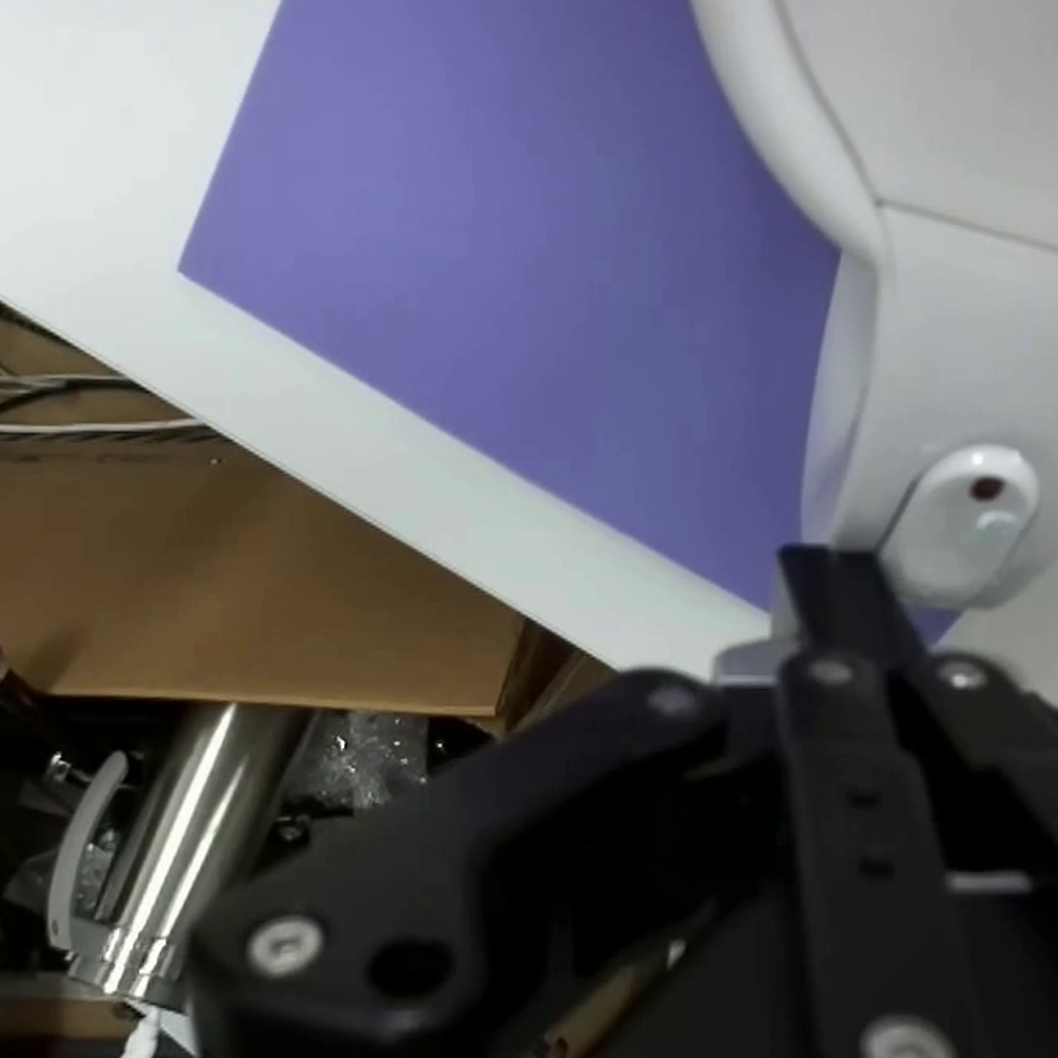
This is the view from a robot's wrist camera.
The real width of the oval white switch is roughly 2 cm.
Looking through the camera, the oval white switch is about 16 cm away.
